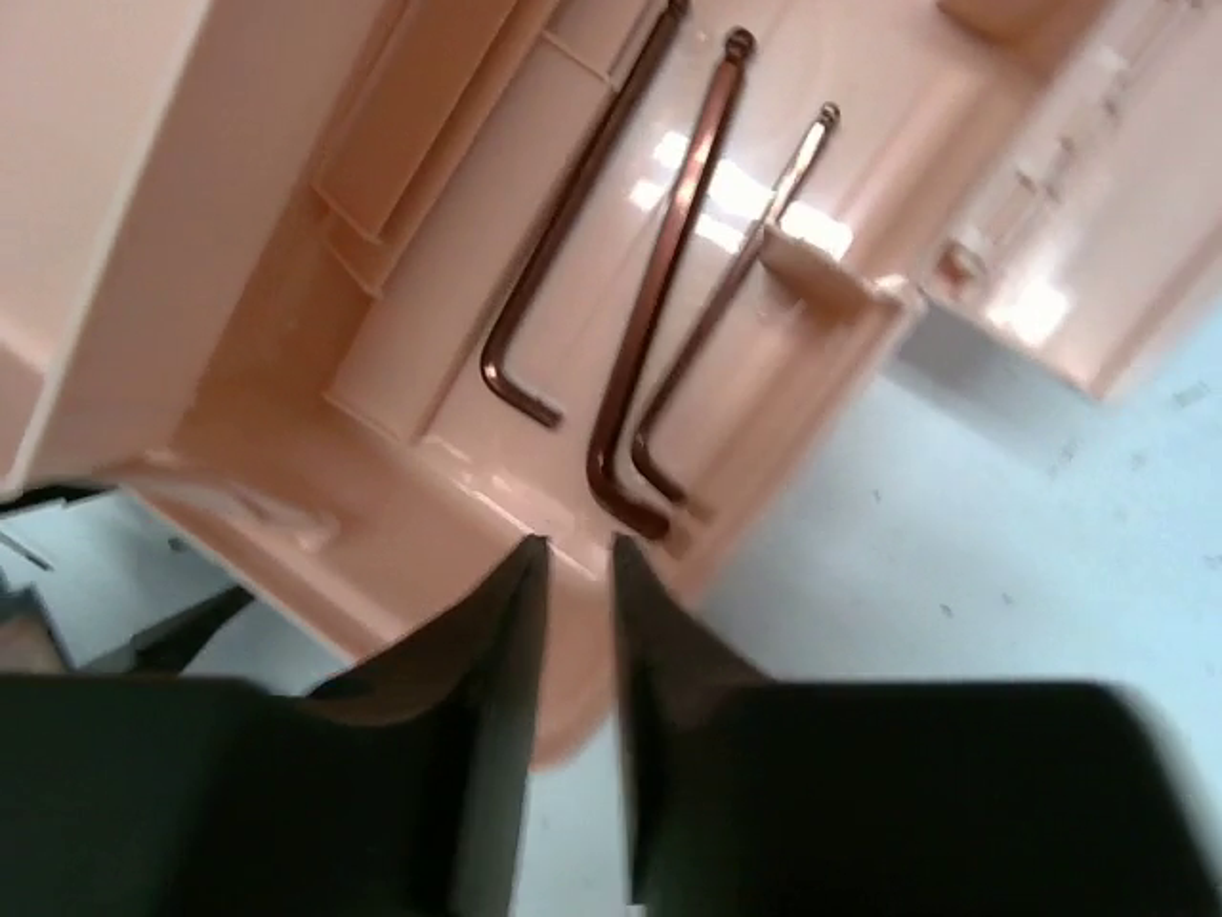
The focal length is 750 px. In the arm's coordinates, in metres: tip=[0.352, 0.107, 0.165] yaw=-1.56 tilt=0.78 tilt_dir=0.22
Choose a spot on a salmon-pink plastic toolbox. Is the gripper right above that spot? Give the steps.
Salmon-pink plastic toolbox: pixel (316, 237)
Spot straight below the gripper: (670, 466)
Error right in the picture ~ -0.134 m
Error up in the picture ~ 0.086 m
Picture right, in the arm's axes = (cos(yaw), sin(yaw)) = (cos(-1.56), sin(-1.56)) = (0.011, -1.000)
Picture up, in the arm's axes = (-sin(yaw), cos(yaw)) = (1.000, 0.011)
Move = error right * picture right + error up * picture up = -0.134 * (0.011, -1.000) + 0.086 * (1.000, 0.011) = (0.085, 0.135) m
Goal = tip + move = (0.352, 0.107) + (0.085, 0.135) = (0.437, 0.242) m
Length of the move = sqrt(0.085**2 + 0.135**2) = 0.160 m
Lined up (within 0.02 m)? 0.160 >= 0.02, so no
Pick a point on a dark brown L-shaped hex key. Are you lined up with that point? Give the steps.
Dark brown L-shaped hex key: pixel (690, 190)
Spot straight below the gripper: (670, 466)
Error right in the picture ~ 0.006 m
Error up in the picture ~ 0.102 m
Picture right, in the arm's axes = (cos(yaw), sin(yaw)) = (cos(-1.56), sin(-1.56)) = (0.011, -1.000)
Picture up, in the arm's axes = (-sin(yaw), cos(yaw)) = (1.000, 0.011)
Move = error right * picture right + error up * picture up = 0.006 * (0.011, -1.000) + 0.102 * (1.000, 0.011) = (0.102, -0.005) m
Goal = tip + move = (0.352, 0.107) + (0.102, -0.005) = (0.454, 0.102) m
Length of the move = sqrt(0.102**2 + (-0.005)**2) = 0.102 m
Lined up (within 0.02 m)? 0.102 >= 0.02, so no
